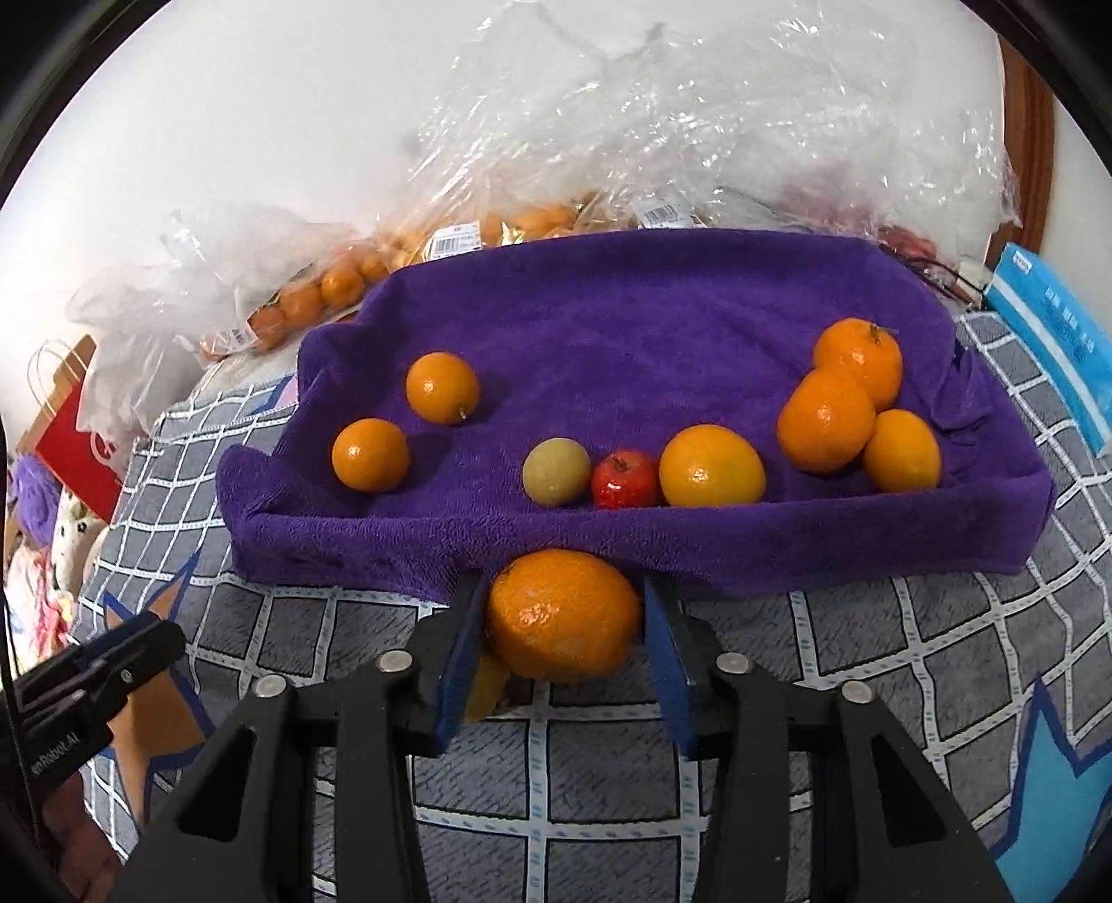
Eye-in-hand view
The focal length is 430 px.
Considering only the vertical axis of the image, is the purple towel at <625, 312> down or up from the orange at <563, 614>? up
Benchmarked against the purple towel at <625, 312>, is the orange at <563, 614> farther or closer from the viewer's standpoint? closer
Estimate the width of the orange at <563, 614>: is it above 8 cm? no
